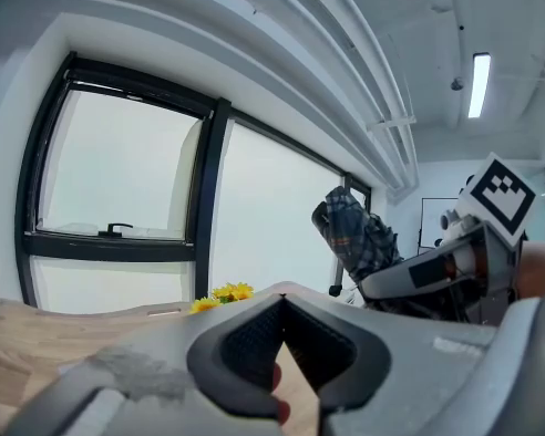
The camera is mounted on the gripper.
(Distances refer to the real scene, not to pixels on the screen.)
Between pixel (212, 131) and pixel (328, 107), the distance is 89.5 cm.
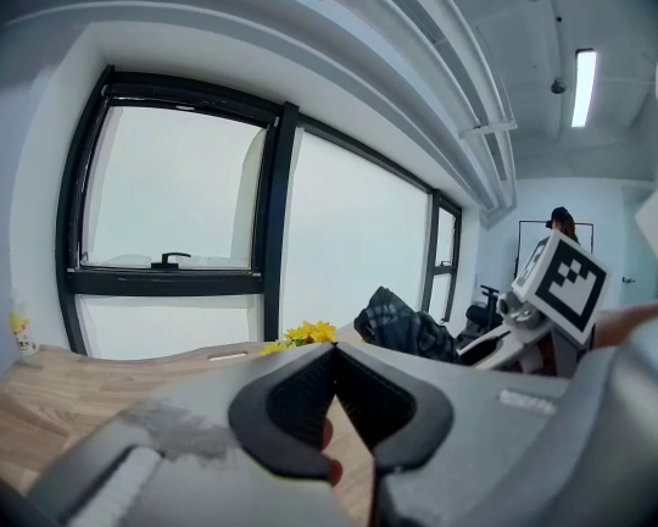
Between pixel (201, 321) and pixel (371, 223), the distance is 115.0 cm.
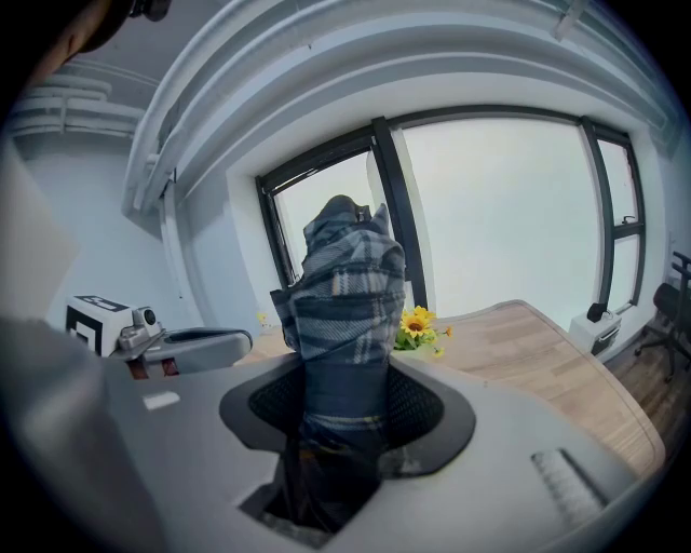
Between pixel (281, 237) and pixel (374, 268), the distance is 115.9 cm.
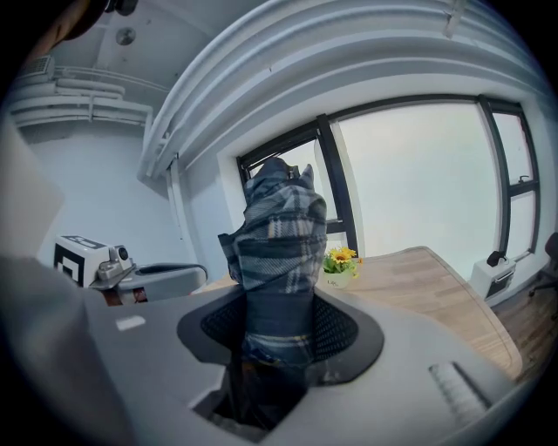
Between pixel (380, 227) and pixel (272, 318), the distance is 112.6 cm.
